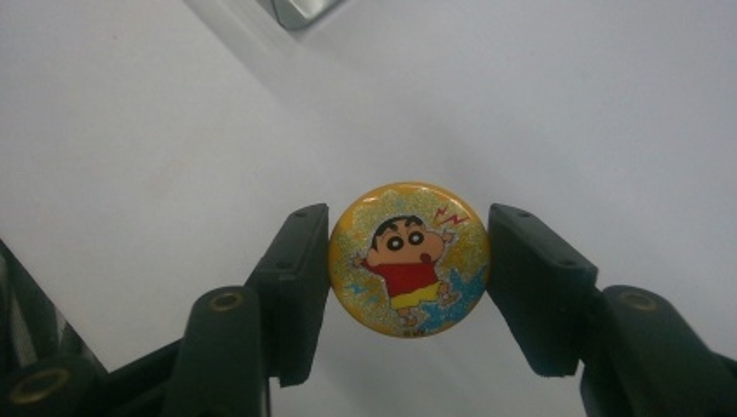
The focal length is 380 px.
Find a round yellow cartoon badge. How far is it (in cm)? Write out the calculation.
Pixel: (407, 252)
Edges: (329, 259), (489, 259)
Size in the image = 489 - 329 = 160 px
True size ~ 3.6 cm
Distance from the camera = focal length * true size / size in the image = 380 * 3.6 / 160 = 8.6 cm
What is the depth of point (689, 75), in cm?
18.9
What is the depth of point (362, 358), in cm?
15.7
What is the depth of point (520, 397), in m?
0.158
